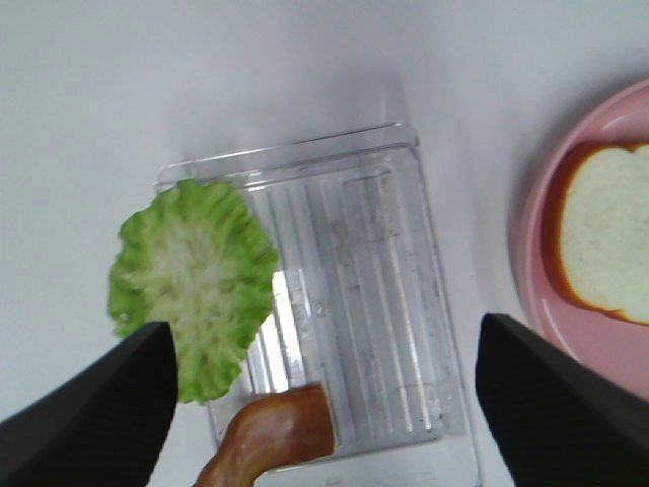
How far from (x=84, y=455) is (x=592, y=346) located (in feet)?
0.973

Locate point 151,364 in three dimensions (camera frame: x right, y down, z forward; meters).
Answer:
(-0.035, 0.030, 0.104)

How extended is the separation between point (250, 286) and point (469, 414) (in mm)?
153

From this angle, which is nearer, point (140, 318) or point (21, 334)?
point (140, 318)

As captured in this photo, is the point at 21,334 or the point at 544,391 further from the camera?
the point at 21,334

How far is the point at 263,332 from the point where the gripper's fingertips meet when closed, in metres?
0.185

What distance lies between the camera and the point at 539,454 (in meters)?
0.092

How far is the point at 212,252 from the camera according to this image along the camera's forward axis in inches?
10.50

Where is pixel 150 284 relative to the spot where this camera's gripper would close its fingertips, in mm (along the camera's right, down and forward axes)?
(-75, -4, 99)

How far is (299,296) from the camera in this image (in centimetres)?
29.8

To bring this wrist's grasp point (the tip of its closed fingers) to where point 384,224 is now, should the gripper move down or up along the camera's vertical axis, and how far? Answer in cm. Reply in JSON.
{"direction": "up", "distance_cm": 3.0}

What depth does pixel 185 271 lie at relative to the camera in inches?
9.62

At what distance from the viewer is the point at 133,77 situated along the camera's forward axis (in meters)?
0.289

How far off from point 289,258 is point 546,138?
0.548 ft

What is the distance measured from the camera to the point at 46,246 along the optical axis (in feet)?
0.962

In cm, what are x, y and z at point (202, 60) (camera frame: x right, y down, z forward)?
(-6.9, -9.3, 29.0)

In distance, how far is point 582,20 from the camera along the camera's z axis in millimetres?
294

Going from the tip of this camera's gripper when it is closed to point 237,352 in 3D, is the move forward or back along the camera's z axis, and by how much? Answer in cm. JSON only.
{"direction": "forward", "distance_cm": 15.6}

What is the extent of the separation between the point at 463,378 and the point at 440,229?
9.2cm

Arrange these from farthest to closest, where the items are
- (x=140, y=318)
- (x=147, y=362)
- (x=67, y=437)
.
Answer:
1. (x=140, y=318)
2. (x=147, y=362)
3. (x=67, y=437)

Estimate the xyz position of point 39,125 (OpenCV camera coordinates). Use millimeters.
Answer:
(-162, -55, 289)

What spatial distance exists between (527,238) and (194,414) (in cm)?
21.9

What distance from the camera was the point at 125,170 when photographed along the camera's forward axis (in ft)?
0.957

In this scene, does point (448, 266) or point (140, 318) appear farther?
point (448, 266)

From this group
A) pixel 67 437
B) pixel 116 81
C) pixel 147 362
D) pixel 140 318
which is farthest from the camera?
pixel 116 81

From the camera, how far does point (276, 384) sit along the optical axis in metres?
0.301

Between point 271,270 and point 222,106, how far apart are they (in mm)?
100
